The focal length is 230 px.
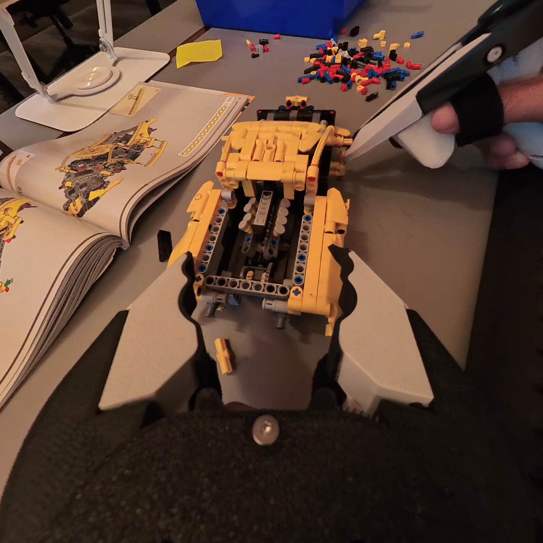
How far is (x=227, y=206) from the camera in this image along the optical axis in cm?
18.0

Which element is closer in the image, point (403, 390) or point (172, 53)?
point (403, 390)

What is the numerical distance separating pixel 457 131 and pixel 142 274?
0.880ft

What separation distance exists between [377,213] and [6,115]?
22.61 inches

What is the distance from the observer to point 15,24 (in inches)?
58.65

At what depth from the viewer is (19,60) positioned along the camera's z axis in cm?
30.0

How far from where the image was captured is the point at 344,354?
71mm

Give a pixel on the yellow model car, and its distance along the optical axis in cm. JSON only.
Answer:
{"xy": [273, 223], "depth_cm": 16.9}

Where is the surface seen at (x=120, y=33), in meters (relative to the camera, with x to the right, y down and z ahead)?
(-1.395, -2.192, 2.098)

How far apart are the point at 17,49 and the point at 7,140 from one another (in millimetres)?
119

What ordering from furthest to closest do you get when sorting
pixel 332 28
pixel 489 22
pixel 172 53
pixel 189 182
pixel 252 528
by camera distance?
pixel 172 53 > pixel 332 28 > pixel 189 182 > pixel 489 22 > pixel 252 528

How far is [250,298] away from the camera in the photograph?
0.184m

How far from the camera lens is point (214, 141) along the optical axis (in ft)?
0.913

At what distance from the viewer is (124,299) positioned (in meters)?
0.196

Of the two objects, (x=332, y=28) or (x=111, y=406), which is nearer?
(x=111, y=406)

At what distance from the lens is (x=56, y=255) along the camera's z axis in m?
0.182

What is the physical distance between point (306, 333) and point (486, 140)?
20.5cm

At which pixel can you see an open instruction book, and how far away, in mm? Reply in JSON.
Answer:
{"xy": [88, 182], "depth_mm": 226}

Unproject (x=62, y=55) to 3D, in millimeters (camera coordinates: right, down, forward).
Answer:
(-1580, -1636, 1723)
